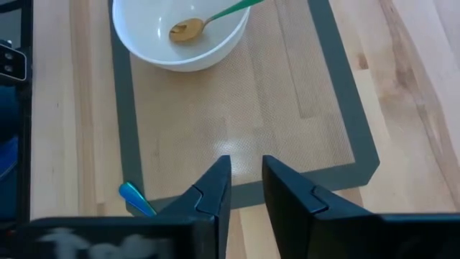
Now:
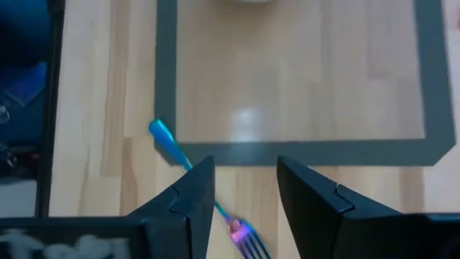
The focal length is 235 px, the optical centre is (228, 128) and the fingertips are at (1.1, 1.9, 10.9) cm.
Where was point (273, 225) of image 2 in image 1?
out of view
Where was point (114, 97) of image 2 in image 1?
[84, 167]
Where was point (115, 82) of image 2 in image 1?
[84, 153]
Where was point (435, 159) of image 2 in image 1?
[367, 178]
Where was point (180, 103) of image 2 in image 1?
[145, 164]
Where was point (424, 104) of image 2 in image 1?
[349, 134]
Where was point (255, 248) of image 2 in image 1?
out of view
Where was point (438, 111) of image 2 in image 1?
[361, 137]
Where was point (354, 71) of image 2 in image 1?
[288, 114]
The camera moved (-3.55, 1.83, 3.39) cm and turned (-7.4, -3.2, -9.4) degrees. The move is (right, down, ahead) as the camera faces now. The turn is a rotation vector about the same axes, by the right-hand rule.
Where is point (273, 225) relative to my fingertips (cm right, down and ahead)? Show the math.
Same point in image 1: out of view, so can't triangulate
Depth ≈ 23.2 cm
Right of the camera = (x - centre x) · depth / focal length = (273 - 228) · 23.2 / 235 = 4.4 cm
Down from the camera = (y - centre y) · depth / focal length = (225 - 128) · 23.2 / 235 = 9.6 cm
From the fingertips = (right, down, depth) - fingertips = (4.4, 9.6, 23.2) - (1.1, 1.9, 10.9) = (3.3, 7.7, 12.3) cm
Between the fingers? no
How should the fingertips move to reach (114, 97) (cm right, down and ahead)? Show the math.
Same point in image 1: (84, 167)
Lens distortion: small
Corrected for the turn = (84, 167) rotated by (7.4, 3.2, 9.4) degrees = (101, 114)
Shift in y = 114 - 97 = 17 px
Pixels from centre = 114 - 128 = -14 px
Depth = (focal length · move down - pixels from centre · move ahead) / shift = (235 · 1.83 - (-14) · 3.39) / 17 = (430.05 - (-47.46)) / 17 = 477.51 / 17 = 28.1 cm
Right of the camera ≈ -13.8 cm
Down from the camera ≈ -3.7 cm
From the fingertips = (right, down, depth) - fingertips = (-13.8, -3.7, 28.1) - (1.1, 1.9, 10.9) = (-14.9, -5.6, 17.2) cm
Between the fingers? no
